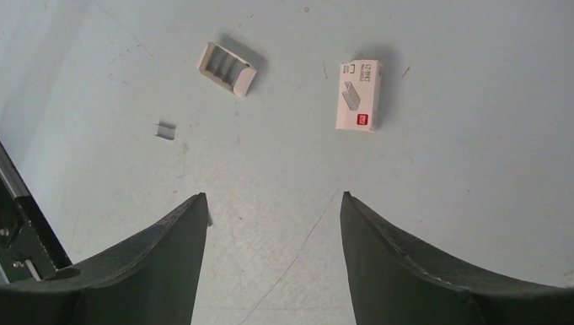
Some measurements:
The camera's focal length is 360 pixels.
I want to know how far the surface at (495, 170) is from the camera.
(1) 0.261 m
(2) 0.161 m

(1)

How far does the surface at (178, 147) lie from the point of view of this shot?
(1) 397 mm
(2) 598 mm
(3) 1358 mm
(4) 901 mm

(1)

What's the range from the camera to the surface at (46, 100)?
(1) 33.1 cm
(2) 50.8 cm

(2)

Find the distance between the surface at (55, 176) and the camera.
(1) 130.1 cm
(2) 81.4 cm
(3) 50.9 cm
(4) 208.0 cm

(3)

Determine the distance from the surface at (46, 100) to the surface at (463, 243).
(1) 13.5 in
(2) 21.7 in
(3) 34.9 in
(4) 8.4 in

(2)

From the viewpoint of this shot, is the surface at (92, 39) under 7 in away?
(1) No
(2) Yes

(1)

